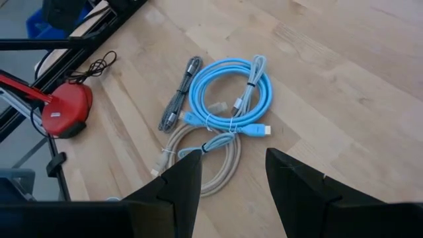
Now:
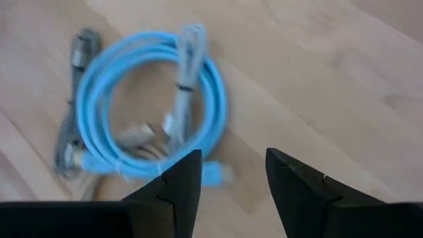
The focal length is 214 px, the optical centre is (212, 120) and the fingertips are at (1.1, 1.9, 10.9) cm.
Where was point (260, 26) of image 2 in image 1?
[294, 62]
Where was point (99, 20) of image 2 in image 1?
[203, 53]
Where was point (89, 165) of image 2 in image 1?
[188, 119]
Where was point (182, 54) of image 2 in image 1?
[252, 68]
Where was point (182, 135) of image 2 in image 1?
[245, 107]
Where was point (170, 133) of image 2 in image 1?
[239, 107]
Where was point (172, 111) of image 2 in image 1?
[241, 96]
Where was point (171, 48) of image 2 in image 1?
[244, 67]
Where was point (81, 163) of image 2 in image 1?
[184, 118]
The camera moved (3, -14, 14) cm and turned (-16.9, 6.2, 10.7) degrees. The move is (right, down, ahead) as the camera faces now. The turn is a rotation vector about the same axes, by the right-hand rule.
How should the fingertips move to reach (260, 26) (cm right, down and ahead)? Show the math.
In image 1: (294, 62)
Lens distortion: small
Without the rotation = (294, 62) rotated by (16.9, -6.2, -10.7) degrees = (259, -25)
Shift in y = -25 - 26 = -51 px
Pixels from centre = -25 - 120 = -145 px
Depth = (focal length * move down - pixels from centre * move ahead) / shift = (214 * (-14) - (-145) * 14) / (-51) = (-2996 - (-2030)) / (-51) = -966 / (-51) = 18.9 cm
Right of the camera = (x - centre x) * depth / focal length = (260 - 212) * 18.9 / 214 = 4.2 cm
Down from the camera = (y - centre y) * depth / focal length = (26 - 120) * 18.9 / 214 = -8.3 cm
From the fingertips = (right, down, depth) - fingertips = (4.2, -8.3, 18.9) - (1.1, 1.9, 10.9) = (3.1, -10.2, 8.0) cm
Between the fingers? no
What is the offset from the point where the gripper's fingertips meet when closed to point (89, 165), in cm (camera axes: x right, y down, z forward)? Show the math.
In image 1: (188, 119)
Lens distortion: small
Without the rotation = (188, 119) rotated by (16.9, -6.2, -10.7) degrees = (157, 61)
Shift in y = 61 - 165 = -104 px
Pixels from centre = 61 - 120 = -59 px
Depth = (focal length * move down - pixels from centre * move ahead) / shift = (214 * (-14) - (-59) * 14) / (-104) = (-2996 - (-826)) / (-104) = -2170 / (-104) = 20.9 cm
Right of the camera = (x - centre x) * depth / focal length = (89 - 212) * 20.9 / 214 = -12.0 cm
Down from the camera = (y - centre y) * depth / focal length = (165 - 120) * 20.9 / 214 = 4.4 cm
From the fingertips = (right, down, depth) - fingertips = (-12.0, 4.4, 20.9) - (1.1, 1.9, 10.9) = (-13.1, 2.5, 10.0) cm
Between the fingers? no
